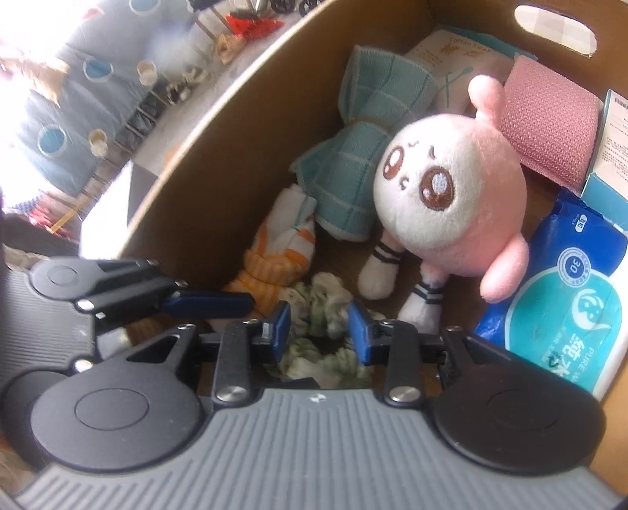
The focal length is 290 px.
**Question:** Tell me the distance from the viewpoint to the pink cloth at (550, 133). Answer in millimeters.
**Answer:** roughly 168 millimeters

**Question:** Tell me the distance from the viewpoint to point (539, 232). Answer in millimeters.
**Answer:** roughly 151 millimeters

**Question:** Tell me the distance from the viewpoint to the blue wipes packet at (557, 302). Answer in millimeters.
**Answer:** roughly 123 millimeters

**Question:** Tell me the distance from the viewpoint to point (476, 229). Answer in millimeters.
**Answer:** roughly 144 millimeters

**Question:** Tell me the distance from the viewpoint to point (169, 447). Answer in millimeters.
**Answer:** roughly 36 millimeters

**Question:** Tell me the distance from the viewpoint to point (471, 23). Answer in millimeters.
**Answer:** roughly 220 millimeters

